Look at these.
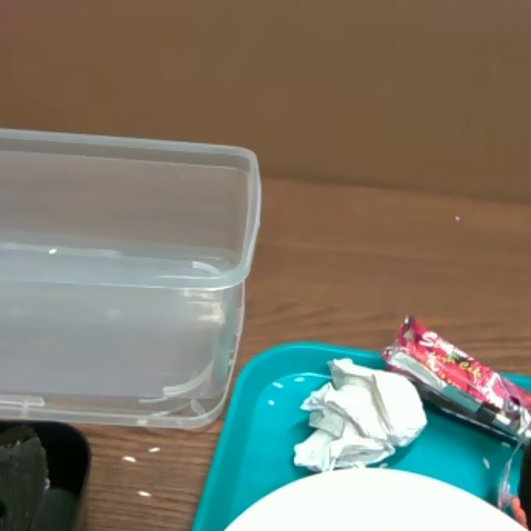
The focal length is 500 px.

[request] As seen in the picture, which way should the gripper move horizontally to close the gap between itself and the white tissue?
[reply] right
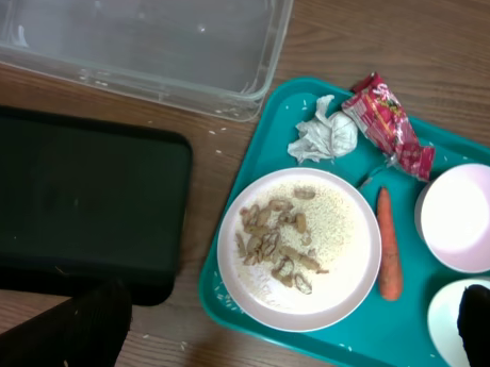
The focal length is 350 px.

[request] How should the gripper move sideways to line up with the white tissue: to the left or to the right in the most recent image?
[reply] right
